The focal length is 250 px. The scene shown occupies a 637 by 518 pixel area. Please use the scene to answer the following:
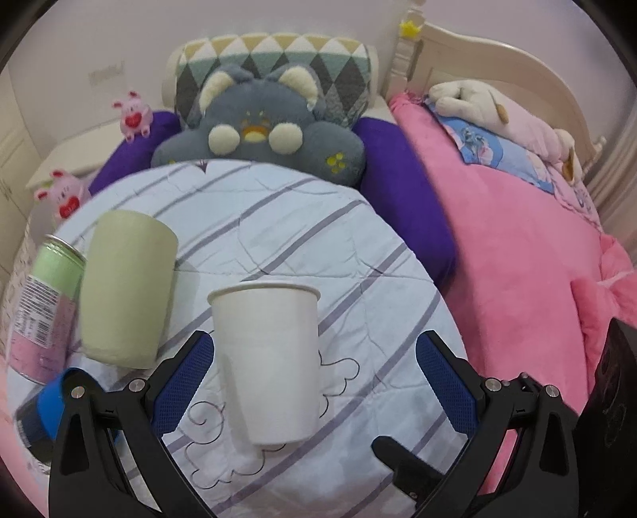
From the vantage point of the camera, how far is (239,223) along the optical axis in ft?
0.719

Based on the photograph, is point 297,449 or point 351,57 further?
point 351,57

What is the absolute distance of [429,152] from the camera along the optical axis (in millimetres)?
593

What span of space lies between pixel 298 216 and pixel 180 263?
0.382 ft

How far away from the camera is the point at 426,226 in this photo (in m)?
0.428

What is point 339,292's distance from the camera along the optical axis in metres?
0.194

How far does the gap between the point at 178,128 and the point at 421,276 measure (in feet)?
2.728

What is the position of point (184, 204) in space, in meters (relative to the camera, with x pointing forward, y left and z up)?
(0.224, 0.132, 0.060)

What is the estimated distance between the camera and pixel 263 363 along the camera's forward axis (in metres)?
0.112

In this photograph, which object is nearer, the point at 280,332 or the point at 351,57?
the point at 280,332

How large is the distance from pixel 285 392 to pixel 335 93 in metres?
0.796

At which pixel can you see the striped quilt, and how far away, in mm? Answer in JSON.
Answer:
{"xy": [279, 223], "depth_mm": 222}

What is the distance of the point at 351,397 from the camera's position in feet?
0.503

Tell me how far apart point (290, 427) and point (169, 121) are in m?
0.851

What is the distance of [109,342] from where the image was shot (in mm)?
104

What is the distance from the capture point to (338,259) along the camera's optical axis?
0.209 metres

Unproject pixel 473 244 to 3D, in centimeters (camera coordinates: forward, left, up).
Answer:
(43.7, -33.8, 3.7)

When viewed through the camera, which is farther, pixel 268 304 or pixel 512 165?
pixel 512 165
